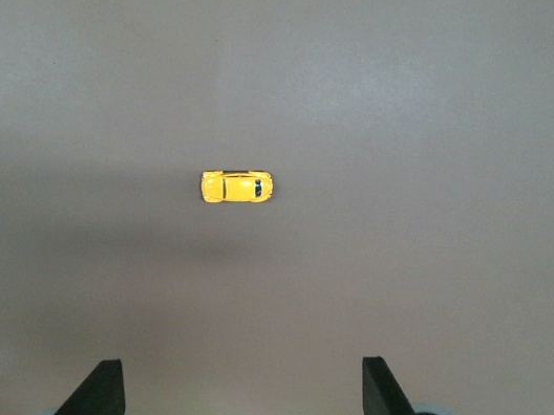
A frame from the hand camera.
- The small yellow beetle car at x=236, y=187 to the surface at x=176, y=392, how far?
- 38.7 cm
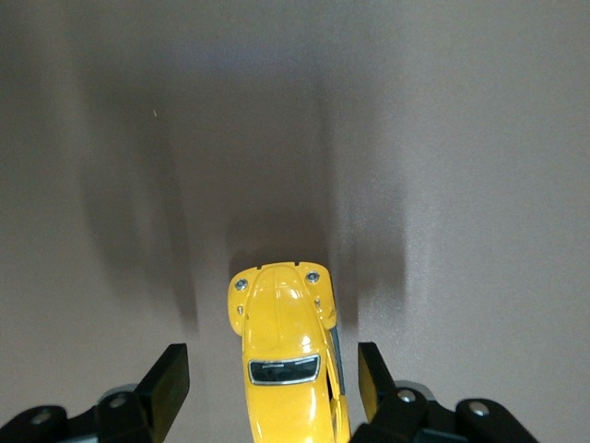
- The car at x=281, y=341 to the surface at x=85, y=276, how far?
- 10.4 cm
